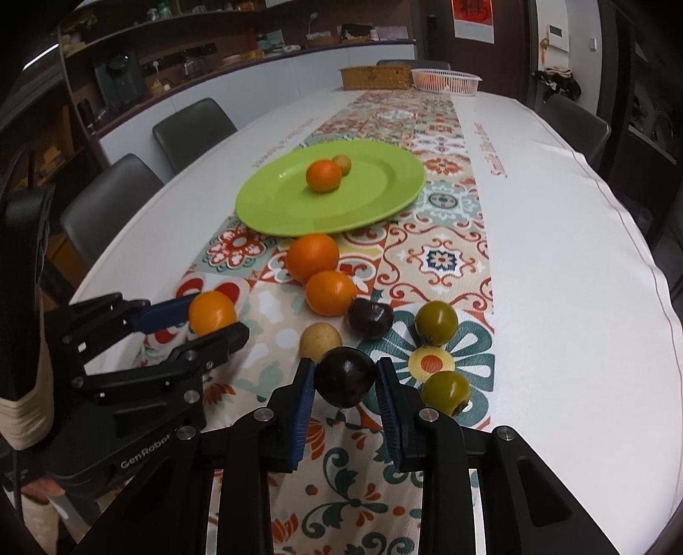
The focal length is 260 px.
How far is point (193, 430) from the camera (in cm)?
6.4
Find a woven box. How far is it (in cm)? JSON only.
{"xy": [374, 76], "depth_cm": 70.8}
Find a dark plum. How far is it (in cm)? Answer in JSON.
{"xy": [345, 376], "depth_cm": 11.1}
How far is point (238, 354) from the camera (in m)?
0.176
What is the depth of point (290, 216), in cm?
25.8
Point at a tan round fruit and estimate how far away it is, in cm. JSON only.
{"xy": [320, 341], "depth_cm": 14.9}
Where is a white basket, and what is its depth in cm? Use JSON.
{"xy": [446, 80], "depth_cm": 62.7}
